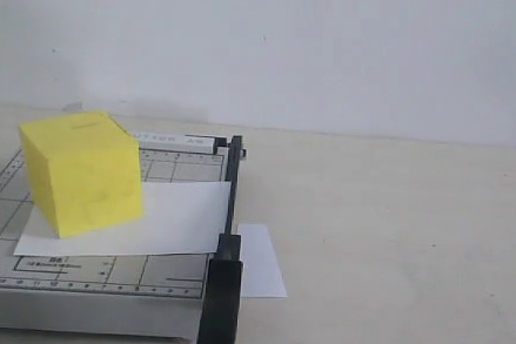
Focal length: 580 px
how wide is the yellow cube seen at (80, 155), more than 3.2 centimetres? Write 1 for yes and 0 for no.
1
